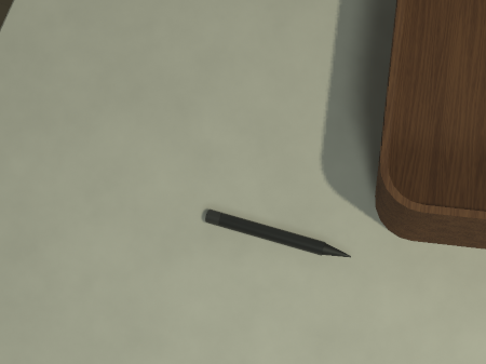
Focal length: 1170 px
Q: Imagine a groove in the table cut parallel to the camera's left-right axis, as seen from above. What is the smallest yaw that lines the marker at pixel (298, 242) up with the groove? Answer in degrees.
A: 17
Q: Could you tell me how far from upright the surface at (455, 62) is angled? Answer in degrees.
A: 90
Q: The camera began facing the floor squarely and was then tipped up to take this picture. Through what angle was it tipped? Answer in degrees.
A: 13
